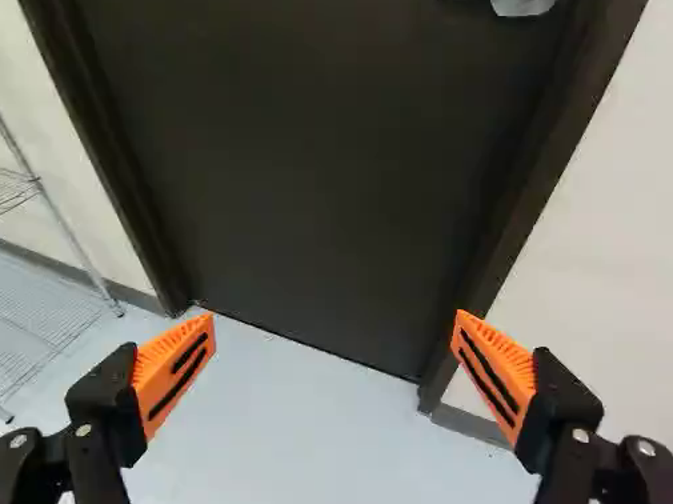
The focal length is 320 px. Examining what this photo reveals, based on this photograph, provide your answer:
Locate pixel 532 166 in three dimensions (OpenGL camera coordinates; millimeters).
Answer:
(282, 124, -464)

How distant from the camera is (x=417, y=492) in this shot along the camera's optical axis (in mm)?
791

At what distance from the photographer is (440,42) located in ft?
1.49

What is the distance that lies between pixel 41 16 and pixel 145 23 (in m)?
0.16

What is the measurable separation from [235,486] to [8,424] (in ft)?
2.27

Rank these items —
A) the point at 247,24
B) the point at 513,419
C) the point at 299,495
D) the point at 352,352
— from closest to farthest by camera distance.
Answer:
the point at 513,419, the point at 247,24, the point at 299,495, the point at 352,352

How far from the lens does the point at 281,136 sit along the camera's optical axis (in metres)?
0.63

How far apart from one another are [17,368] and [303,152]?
116.4 cm

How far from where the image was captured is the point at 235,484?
777mm

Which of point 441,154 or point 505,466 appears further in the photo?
point 505,466

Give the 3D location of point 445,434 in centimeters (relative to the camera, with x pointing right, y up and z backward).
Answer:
(30.9, -51.8, -90.9)

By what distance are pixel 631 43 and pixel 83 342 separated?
1524mm

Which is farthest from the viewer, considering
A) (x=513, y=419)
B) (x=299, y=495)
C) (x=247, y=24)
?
(x=299, y=495)

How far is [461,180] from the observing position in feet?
1.87

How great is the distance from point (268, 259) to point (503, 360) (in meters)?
0.80

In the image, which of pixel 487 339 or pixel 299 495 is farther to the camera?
pixel 299 495

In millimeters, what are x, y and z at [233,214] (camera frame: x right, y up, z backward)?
(-271, 100, -821)

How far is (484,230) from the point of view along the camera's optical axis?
602 mm

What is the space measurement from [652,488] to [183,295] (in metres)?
1.30

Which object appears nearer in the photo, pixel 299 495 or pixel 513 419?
pixel 513 419

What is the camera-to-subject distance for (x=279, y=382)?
1.00 m

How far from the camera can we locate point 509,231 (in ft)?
1.75

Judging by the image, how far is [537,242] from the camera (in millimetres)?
542
